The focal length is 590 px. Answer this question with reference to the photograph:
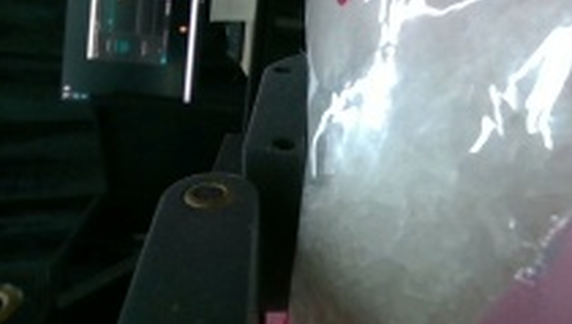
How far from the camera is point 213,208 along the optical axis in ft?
0.261

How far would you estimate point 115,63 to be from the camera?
5.804 ft

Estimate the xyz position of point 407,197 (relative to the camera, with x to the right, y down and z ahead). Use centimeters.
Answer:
(1.5, 0.4, 7.1)

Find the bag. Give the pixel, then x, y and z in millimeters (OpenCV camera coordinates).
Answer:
(478, 93), at (22, -8, 66)

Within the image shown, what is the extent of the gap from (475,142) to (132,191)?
79.65 inches

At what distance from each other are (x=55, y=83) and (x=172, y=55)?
1.743 ft

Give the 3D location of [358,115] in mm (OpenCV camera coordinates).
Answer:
(10, -6, 79)

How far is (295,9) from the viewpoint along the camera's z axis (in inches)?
68.12

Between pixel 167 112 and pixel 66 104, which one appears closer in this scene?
pixel 167 112

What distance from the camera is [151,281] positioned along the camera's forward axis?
67 mm

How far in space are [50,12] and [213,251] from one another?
7.034ft

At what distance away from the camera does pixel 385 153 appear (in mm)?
74

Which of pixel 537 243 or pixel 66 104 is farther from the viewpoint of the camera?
pixel 66 104

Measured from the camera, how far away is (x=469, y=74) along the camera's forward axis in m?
0.067

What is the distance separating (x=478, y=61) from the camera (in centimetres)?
6.6

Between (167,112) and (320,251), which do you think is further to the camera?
(167,112)

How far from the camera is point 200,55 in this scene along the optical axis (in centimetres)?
176.5
